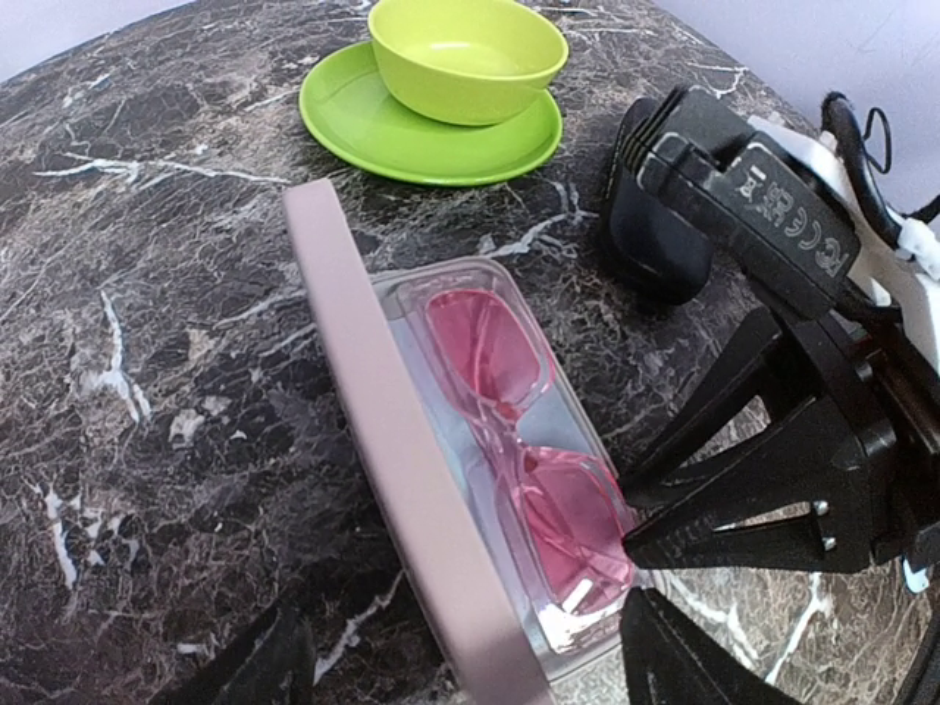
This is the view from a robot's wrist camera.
Which way, and how far, should the hand shift sideways to be centered on the green plate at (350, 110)?
left by 0.065 m
With 0.11 m more along my pointing direction, would I still be short of the green plate?
yes
From the camera's perspective on the wrist, up or down to point at the green plate?
up
